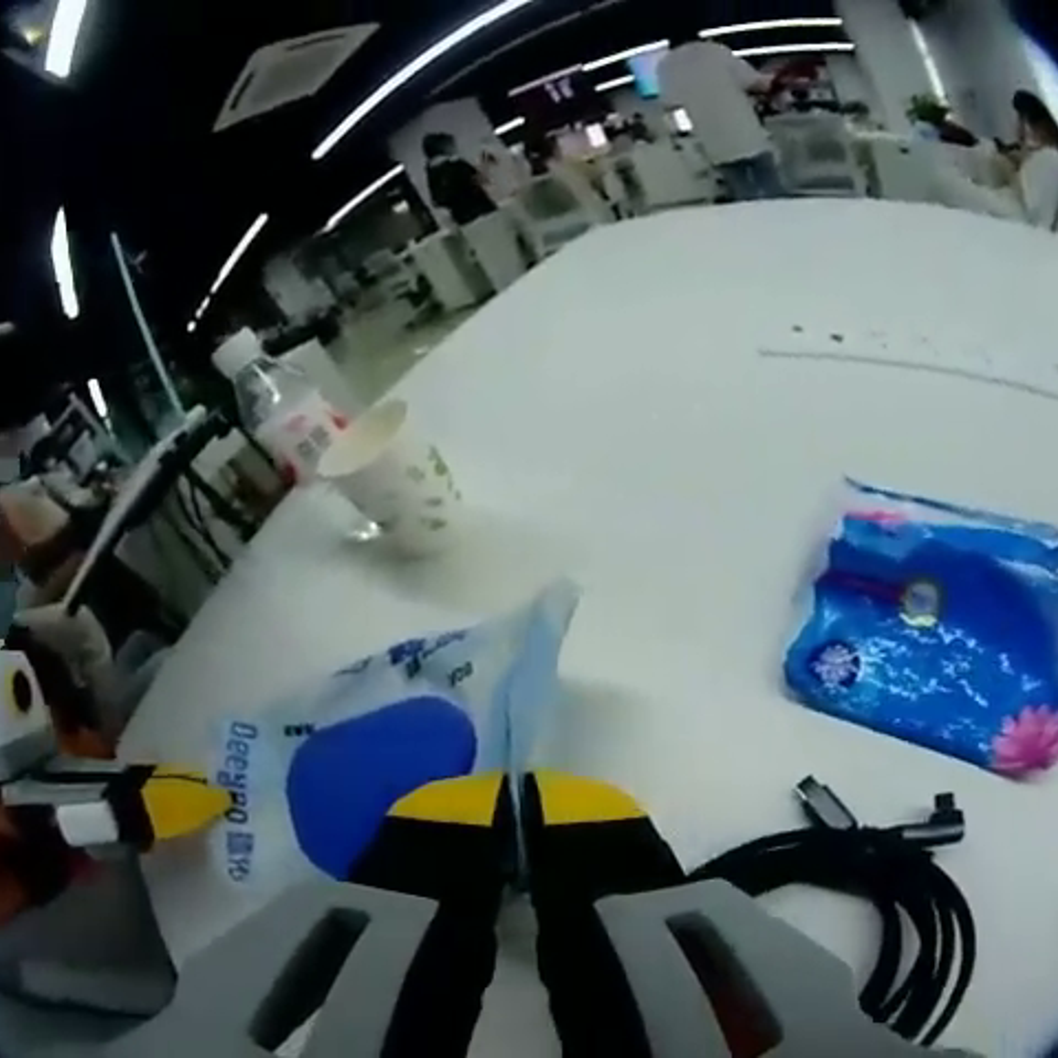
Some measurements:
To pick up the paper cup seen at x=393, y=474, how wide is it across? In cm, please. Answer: A grasp on the paper cup seen at x=393, y=474 requires a jaw opening of about 5.4 centimeters.
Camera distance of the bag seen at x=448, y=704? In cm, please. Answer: Along the camera's viewing axis, the bag seen at x=448, y=704 is 15.9 centimeters out.
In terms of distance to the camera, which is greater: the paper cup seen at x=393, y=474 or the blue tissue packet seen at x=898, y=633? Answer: Of the paper cup seen at x=393, y=474 and the blue tissue packet seen at x=898, y=633, the more distant from the viewpoint is the paper cup.
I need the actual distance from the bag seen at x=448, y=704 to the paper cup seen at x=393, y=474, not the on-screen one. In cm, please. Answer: Measured point to point, the bag seen at x=448, y=704 and the paper cup seen at x=393, y=474 are 13.2 centimeters apart.
